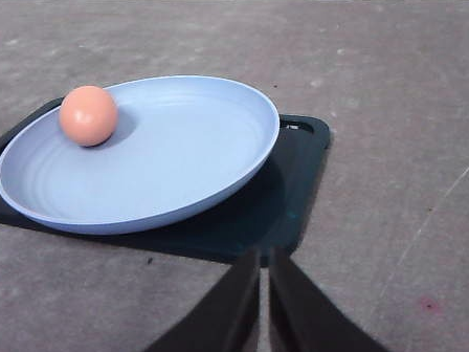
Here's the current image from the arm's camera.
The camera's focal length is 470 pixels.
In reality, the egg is 43 millimeters wide.
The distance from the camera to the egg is 359 millimeters.
